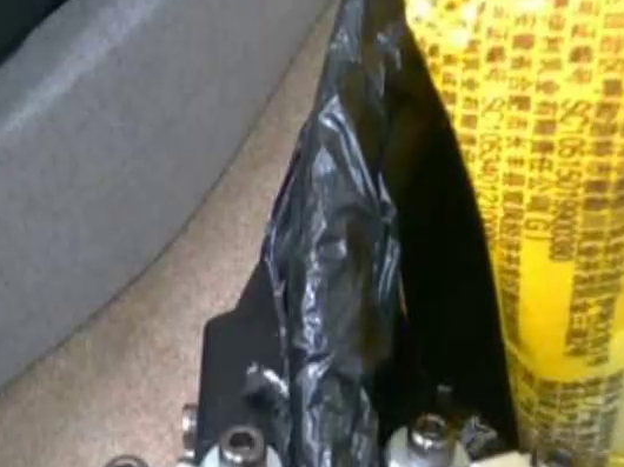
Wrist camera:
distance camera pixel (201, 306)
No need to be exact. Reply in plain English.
472 mm, roughly.

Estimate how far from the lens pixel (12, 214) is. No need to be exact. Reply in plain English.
Pixel (12, 214) sits about 337 mm away.

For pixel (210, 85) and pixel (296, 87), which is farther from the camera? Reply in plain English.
Pixel (296, 87) lies farther out.

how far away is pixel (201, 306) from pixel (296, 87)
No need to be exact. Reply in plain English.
It's about 205 mm.

